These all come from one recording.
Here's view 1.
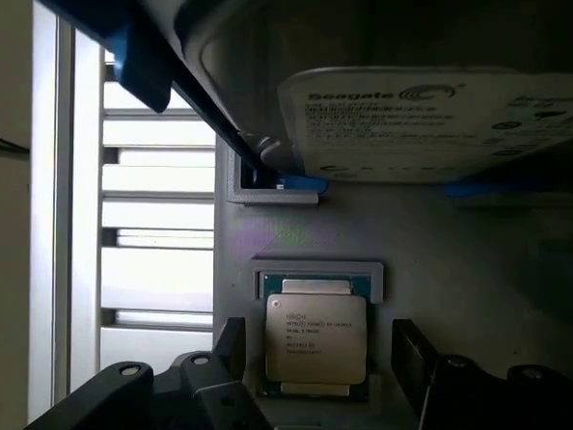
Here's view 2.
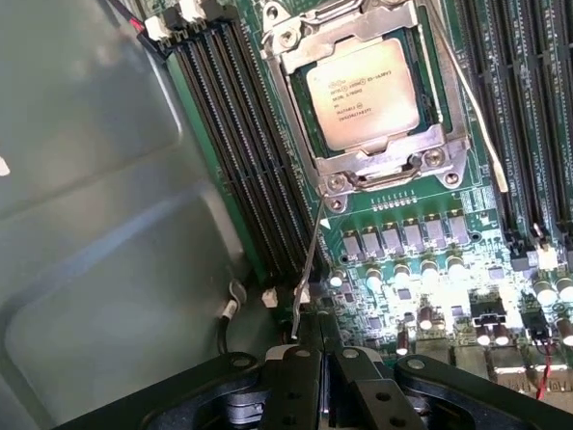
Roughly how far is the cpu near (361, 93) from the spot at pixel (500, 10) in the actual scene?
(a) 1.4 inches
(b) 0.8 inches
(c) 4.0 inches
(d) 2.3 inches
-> (d)
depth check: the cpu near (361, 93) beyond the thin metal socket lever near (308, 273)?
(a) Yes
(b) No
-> (b)
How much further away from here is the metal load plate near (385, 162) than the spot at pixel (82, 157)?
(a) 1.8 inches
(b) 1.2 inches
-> (b)
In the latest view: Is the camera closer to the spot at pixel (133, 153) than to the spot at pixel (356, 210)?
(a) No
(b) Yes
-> (b)
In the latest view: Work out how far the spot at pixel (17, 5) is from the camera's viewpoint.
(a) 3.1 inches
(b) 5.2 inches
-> (b)
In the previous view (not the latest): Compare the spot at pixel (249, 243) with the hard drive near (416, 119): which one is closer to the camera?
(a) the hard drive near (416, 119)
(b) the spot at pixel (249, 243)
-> (a)
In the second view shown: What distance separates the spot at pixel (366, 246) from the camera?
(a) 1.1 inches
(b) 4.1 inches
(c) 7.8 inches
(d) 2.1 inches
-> (c)
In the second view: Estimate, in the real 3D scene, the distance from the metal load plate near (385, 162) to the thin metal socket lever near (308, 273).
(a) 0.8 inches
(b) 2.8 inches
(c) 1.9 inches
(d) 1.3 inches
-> (b)
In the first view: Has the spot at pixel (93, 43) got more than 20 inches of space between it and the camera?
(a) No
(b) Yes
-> (a)
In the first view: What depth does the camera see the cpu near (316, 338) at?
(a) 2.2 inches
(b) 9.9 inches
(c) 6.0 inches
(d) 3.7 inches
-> (c)
